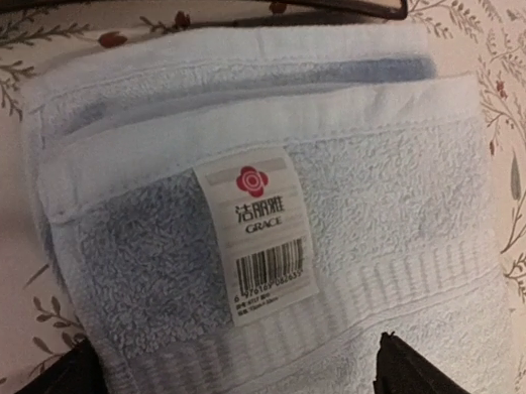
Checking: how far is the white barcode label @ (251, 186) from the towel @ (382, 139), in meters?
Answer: 0.052 m
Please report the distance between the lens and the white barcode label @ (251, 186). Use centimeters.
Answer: 9.8 cm
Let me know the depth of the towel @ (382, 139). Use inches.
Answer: 4.5 in
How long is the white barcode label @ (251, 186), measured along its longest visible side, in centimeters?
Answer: 4.8 cm
